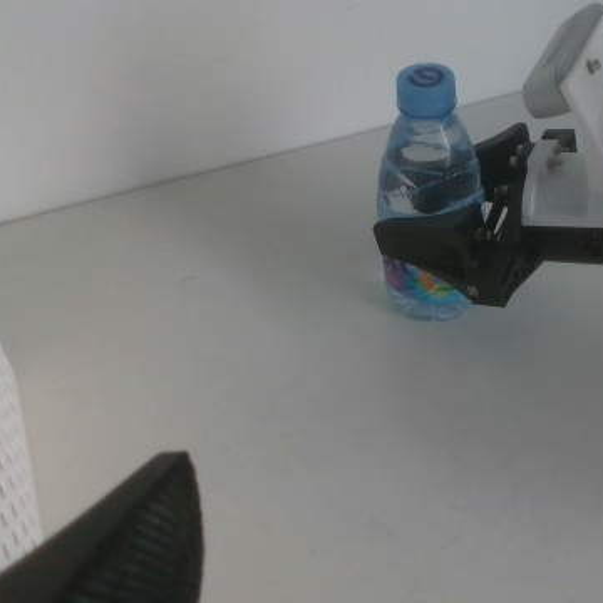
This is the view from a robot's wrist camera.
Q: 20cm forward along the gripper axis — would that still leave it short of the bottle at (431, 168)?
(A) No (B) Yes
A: (B) Yes
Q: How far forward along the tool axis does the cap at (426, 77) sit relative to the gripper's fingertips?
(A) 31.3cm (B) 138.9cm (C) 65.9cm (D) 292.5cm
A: (A) 31.3cm
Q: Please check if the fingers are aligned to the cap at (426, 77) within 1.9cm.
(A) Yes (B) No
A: (B) No
